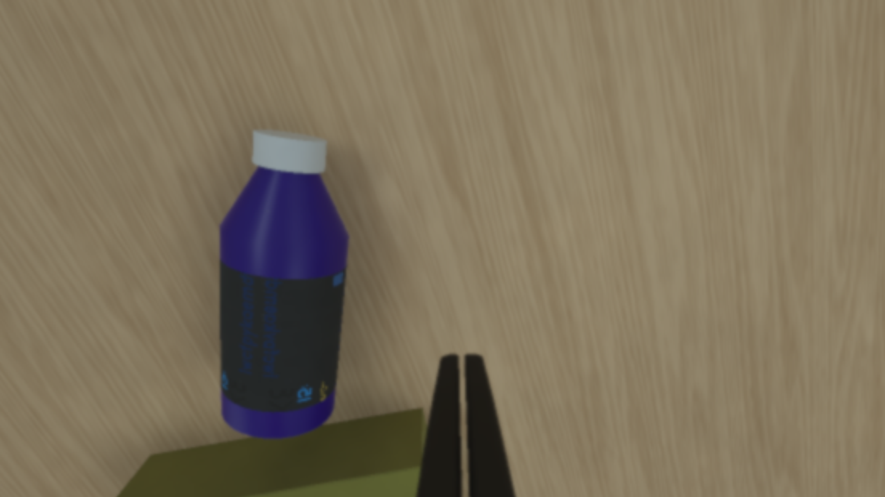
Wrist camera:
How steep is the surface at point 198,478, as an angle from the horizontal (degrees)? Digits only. 90
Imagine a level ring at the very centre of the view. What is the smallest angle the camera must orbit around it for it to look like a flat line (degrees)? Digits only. 74
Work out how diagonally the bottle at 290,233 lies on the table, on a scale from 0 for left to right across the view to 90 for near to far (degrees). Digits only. 81
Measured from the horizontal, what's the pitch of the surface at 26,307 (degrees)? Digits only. 0
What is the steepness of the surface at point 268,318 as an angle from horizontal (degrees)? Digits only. 2
